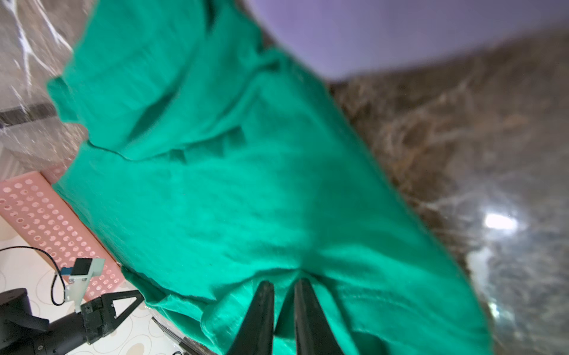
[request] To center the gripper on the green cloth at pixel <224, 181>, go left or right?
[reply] Left.
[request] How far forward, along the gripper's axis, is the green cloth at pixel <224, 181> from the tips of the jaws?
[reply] Approx. 21 mm.
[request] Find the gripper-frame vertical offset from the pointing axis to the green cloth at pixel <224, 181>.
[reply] 44 mm up.
